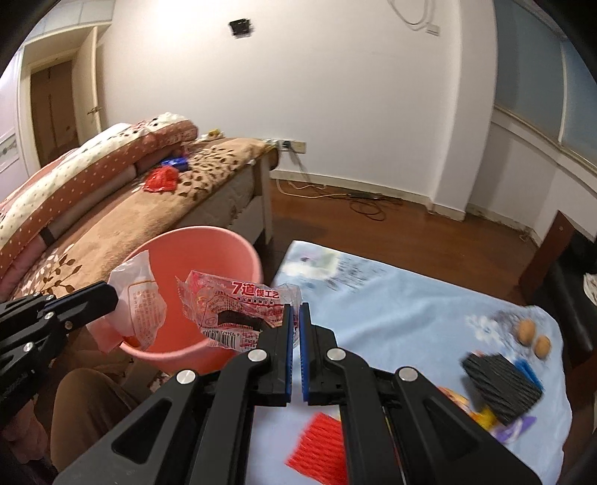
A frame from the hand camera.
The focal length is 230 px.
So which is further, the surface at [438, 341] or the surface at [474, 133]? The surface at [474, 133] is the more distant one.
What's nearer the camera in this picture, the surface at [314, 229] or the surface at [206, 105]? The nearer one is the surface at [314, 229].
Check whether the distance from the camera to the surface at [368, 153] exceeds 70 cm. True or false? true
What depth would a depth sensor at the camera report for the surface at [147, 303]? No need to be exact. About 12 cm.
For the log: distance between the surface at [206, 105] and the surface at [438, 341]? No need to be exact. 204 cm or so.
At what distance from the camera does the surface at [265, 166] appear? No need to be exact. It's roughly 90 cm from the lens.
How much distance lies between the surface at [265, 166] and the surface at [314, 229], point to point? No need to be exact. Close to 50 cm.
